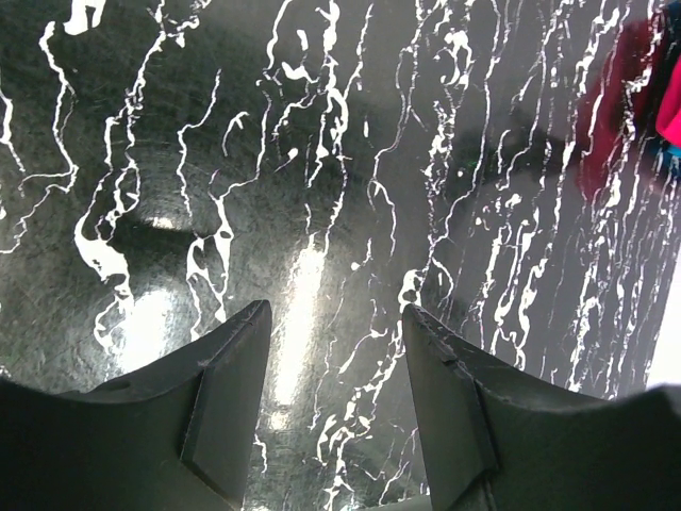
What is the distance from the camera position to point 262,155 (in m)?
0.247

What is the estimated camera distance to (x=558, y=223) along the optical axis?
1.449 ft

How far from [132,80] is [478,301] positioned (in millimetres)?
319

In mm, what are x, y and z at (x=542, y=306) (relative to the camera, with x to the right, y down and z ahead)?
(216, 50, 447)

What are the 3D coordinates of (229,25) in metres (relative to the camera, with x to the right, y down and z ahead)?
(-0.062, -0.128, 0.225)

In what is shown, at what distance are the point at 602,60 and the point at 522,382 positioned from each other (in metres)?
0.502

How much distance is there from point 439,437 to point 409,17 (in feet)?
0.949

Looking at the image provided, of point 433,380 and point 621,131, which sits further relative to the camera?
point 621,131

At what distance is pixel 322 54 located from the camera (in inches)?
10.19

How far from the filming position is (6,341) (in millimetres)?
191

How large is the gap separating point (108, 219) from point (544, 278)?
41.0 centimetres

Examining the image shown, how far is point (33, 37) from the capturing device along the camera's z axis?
18.0 cm

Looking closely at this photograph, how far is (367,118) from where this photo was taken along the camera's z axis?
0.934 ft

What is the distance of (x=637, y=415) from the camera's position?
0.038m

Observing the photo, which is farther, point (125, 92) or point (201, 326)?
point (201, 326)

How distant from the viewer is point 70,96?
0.190 metres

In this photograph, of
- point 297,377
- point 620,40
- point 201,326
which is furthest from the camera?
point 620,40
